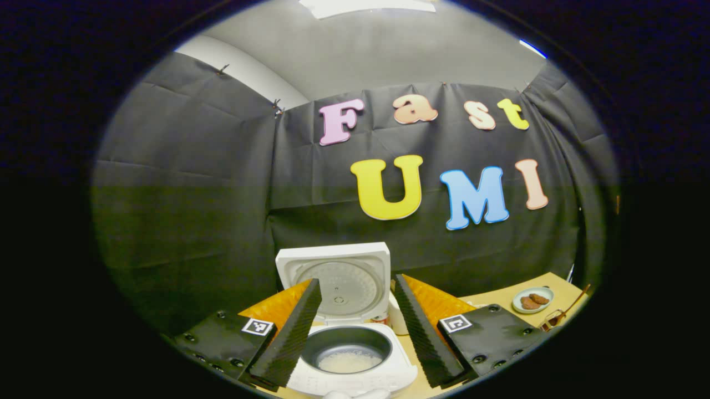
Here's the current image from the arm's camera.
Where along the depth axis is the point at (340, 91), counting from the camera? Use centimetres. A rough figure will do. Reply in plain English. I'd say 241 cm.
distance from camera to the point at (208, 149)? Use centimetres. A rough figure will do. Reply in plain English. Roughly 60 cm from the viewpoint.
Has the point at (359, 297) got more than 20 cm of space between it and the camera? yes
Tell me the distance from the camera to the point at (391, 216). Use centimetres. A rough figure will do. Reply in plain English. 84 cm, roughly.
what's the gap in depth from the point at (505, 210) to the point at (269, 81)
Use centimetres. A rough figure will do. Reply in plain English. It's 100 cm deeper.
is the camera less than 50 cm away from the point at (459, 148) no
What's the 3D distance the point at (505, 210) to the point at (269, 81)? Use centimetres. A rough figure will do. Reply in plain English. Around 294 cm, point to point.
